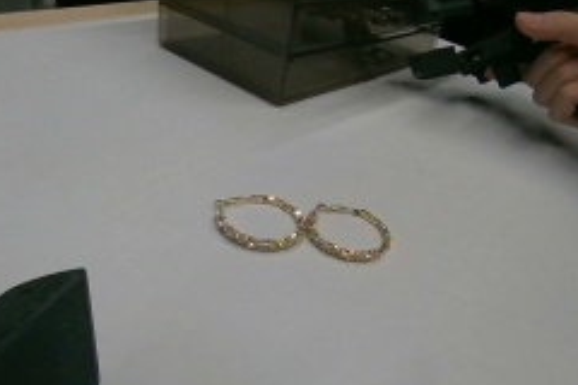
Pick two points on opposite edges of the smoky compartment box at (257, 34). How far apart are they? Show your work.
Physical span ≈ 25.0 cm
Edge pixels: (160, 34), (437, 34)
Apparent span = 437 − 160 = 277 px
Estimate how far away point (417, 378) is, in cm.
20.1
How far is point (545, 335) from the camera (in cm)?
23.3
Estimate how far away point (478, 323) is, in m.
0.231
